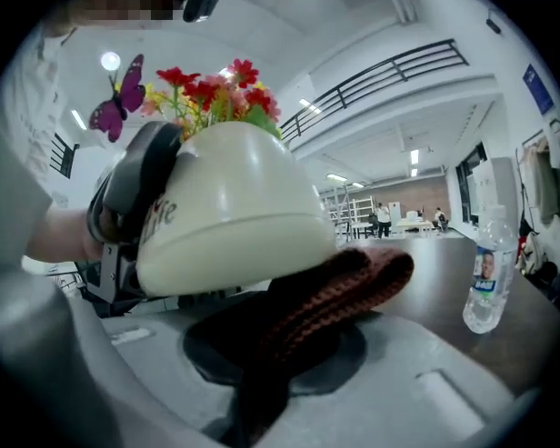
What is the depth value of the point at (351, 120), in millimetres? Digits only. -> 1892
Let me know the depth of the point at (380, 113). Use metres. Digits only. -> 1.508
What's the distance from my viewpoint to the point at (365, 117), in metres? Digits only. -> 1.712
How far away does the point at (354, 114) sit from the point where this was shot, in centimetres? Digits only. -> 176.1
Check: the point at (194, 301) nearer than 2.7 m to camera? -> yes
